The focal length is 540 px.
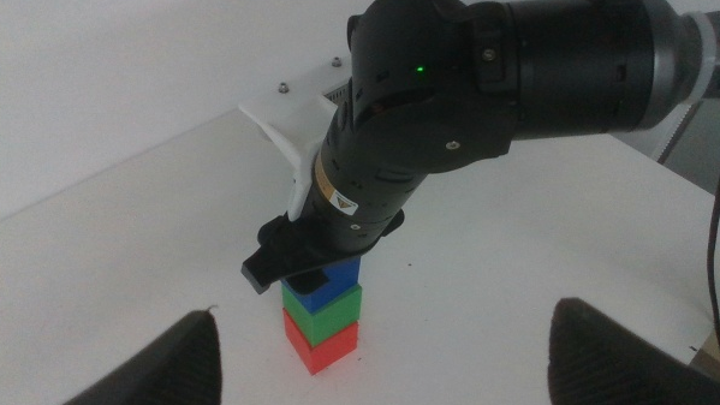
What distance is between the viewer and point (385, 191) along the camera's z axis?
277 millimetres

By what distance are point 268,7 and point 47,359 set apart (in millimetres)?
480

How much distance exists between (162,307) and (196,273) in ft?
0.159

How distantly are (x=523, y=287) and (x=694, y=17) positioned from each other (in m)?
0.410

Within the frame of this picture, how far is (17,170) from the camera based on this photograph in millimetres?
601

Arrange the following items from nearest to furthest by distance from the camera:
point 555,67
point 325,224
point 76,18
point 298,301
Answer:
1. point 555,67
2. point 325,224
3. point 298,301
4. point 76,18

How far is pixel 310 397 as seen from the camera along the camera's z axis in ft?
1.614

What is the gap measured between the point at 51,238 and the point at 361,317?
13.84 inches

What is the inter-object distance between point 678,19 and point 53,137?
612 millimetres

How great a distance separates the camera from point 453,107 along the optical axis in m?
0.210

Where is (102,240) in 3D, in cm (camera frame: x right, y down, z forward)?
(-28.2, 4.2, 60.3)

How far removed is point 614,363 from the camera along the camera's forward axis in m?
0.091

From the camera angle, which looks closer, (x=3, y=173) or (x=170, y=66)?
(x=3, y=173)

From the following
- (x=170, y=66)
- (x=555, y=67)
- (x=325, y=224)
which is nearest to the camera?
(x=555, y=67)

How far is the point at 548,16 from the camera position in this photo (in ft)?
0.676

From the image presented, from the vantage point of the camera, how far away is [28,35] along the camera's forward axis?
53.1cm

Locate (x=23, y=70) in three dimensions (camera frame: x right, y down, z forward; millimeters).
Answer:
(-333, -131, 546)

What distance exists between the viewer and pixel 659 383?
3.20 inches

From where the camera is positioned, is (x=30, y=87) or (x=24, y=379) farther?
(x=30, y=87)

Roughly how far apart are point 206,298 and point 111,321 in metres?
0.090

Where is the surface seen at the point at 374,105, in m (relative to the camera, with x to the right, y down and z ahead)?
(0.006, -0.039, 0.216)

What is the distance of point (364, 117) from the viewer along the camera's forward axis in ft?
0.723

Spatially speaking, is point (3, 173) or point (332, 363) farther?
point (3, 173)
